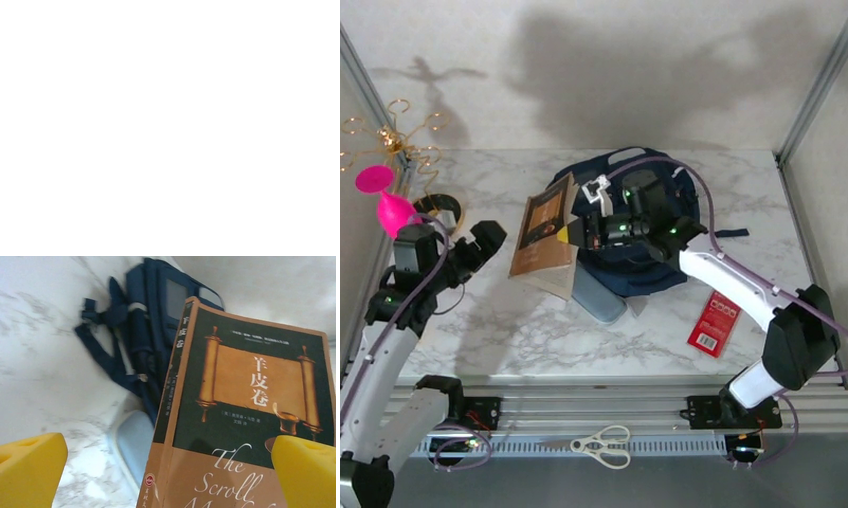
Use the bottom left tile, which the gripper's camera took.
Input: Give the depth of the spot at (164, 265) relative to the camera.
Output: 419 millimetres
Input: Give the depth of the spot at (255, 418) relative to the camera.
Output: 169 millimetres
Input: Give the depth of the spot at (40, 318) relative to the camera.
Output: 276 millimetres
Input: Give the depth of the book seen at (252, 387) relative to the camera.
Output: 181 millimetres
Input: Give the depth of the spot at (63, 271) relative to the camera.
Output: 311 millimetres
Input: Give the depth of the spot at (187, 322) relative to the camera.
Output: 196 millimetres
